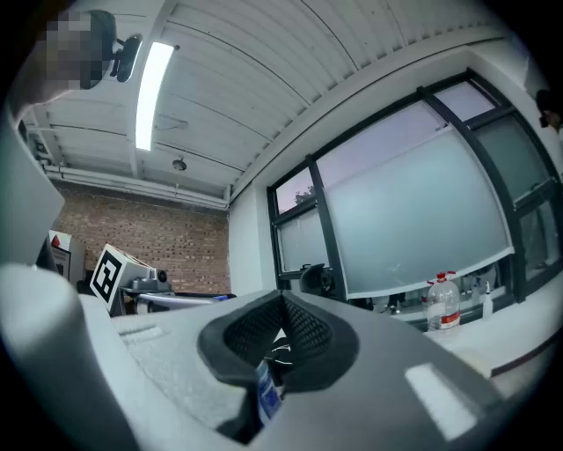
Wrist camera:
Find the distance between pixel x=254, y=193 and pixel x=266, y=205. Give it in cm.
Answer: 26.9 cm
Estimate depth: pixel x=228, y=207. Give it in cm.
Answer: 249.3 cm
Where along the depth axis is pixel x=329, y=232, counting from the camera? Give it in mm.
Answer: 1360 mm
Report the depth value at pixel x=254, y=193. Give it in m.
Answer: 2.043 m
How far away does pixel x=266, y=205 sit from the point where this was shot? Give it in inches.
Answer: 83.7 in
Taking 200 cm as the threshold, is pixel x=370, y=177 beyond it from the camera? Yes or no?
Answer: no
